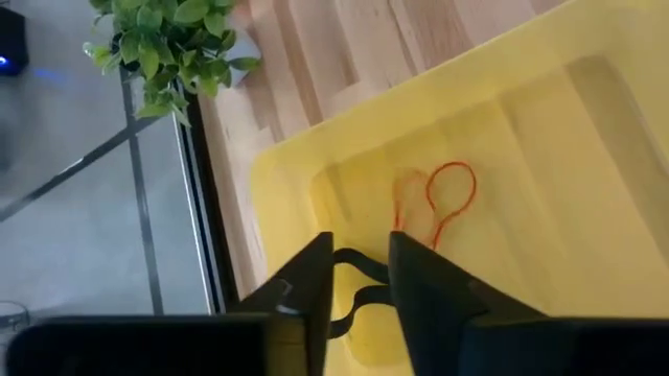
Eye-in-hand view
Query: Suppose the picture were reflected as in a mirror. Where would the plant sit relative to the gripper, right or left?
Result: Right.
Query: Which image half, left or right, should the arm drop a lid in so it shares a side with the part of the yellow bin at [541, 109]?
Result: Right.
